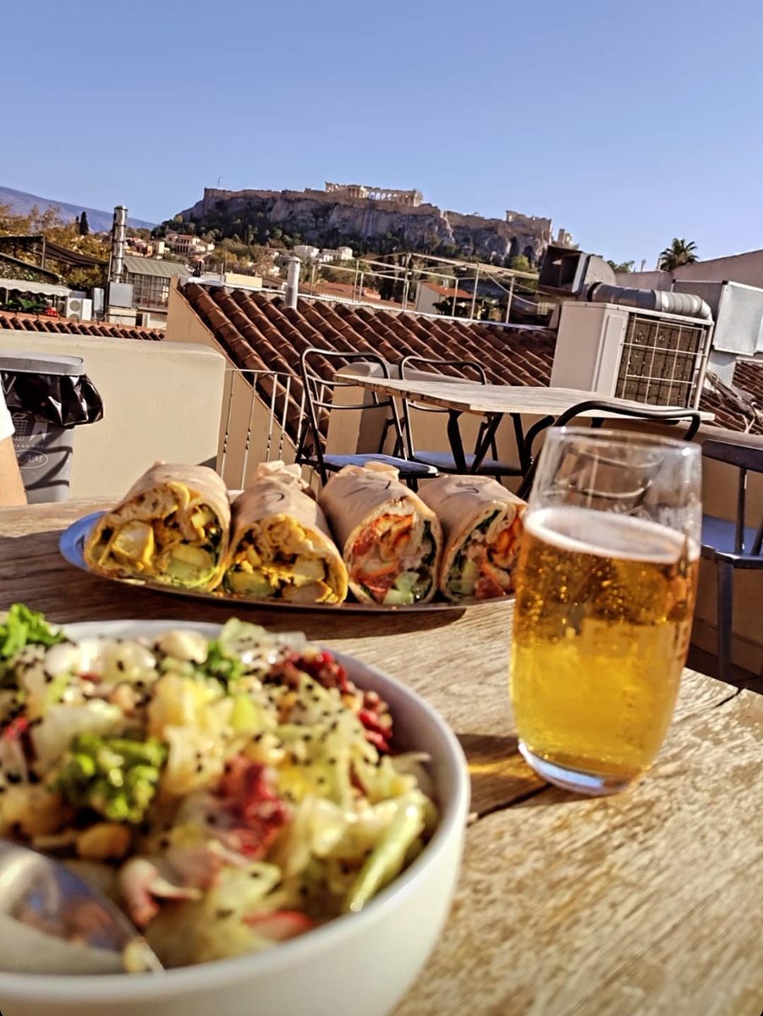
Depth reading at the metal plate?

65 cm

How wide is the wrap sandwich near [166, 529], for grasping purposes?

7 cm

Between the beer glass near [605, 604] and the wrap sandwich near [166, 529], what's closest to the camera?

the beer glass

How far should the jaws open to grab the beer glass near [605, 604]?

8 cm

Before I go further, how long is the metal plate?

25 cm

